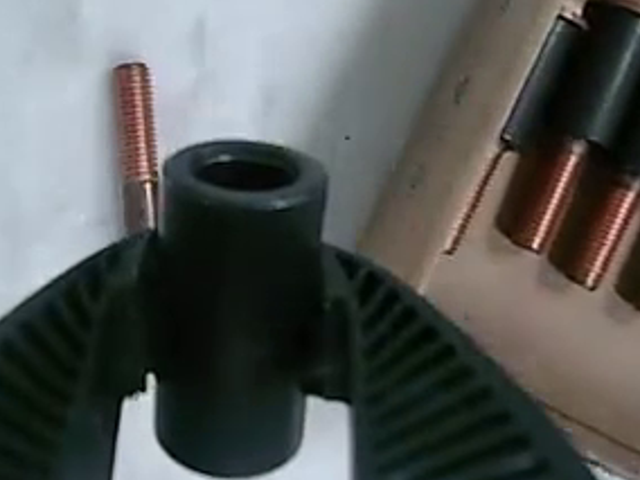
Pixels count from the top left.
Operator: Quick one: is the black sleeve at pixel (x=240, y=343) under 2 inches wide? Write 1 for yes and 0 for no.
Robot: 1
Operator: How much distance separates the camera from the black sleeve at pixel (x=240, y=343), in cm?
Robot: It's about 12.1 centimetres away.
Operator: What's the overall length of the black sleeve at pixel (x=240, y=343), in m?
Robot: 0.042 metres.
